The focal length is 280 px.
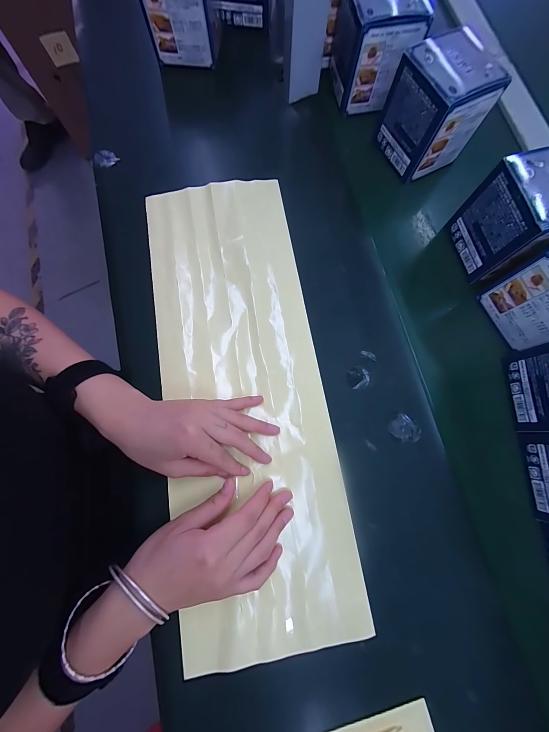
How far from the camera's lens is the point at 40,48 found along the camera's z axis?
0.921m

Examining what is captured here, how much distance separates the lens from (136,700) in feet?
3.741

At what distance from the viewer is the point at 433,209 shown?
48.4 cm

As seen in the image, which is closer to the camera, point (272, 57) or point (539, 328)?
point (539, 328)

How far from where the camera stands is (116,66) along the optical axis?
94.5cm

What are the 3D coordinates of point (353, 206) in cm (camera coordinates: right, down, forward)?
(10.4, -21.1, 37.5)

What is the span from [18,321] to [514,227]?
47.9cm

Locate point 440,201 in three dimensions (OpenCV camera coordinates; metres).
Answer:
(0.278, -0.275, 0.474)

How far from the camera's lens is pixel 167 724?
234 mm

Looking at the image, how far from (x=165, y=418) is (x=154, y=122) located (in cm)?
133.6

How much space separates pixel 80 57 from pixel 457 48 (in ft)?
4.188

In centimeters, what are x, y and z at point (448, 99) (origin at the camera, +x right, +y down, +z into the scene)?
(16.9, -25.9, 27.5)

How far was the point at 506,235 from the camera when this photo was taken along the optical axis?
0.276 m

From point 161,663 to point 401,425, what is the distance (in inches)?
12.23

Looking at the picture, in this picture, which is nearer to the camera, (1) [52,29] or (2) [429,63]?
(2) [429,63]

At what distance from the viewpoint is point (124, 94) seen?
3.437ft

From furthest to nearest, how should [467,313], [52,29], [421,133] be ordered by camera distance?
[52,29] → [467,313] → [421,133]

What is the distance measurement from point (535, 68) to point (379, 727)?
1662 millimetres

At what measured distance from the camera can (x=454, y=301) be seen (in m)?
0.361

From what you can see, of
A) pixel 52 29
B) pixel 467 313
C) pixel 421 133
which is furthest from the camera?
pixel 52 29

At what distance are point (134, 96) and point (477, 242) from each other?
1.345m

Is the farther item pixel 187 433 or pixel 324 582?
pixel 324 582

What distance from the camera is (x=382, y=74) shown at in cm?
34.3
